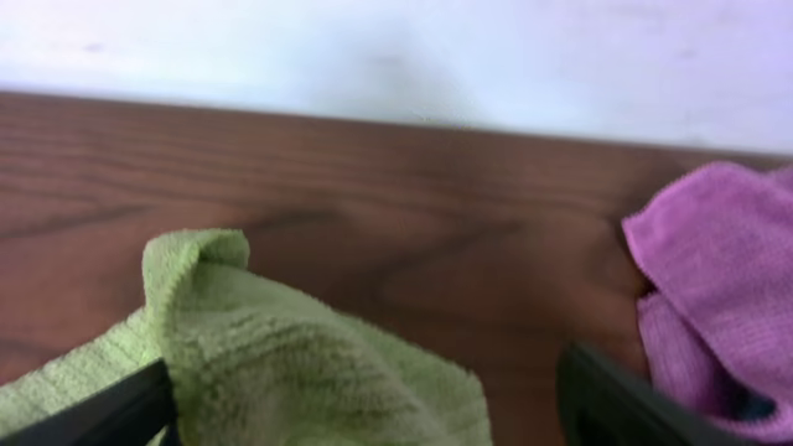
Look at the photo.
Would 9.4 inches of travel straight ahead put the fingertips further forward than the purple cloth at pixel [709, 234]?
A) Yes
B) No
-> A
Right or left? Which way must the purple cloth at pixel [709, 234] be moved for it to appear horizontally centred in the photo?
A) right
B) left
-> B
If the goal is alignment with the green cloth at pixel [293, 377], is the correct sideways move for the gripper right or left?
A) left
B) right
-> A
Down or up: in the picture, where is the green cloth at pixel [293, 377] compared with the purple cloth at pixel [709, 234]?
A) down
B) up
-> A
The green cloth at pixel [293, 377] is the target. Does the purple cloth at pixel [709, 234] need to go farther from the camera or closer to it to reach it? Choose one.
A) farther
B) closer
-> B
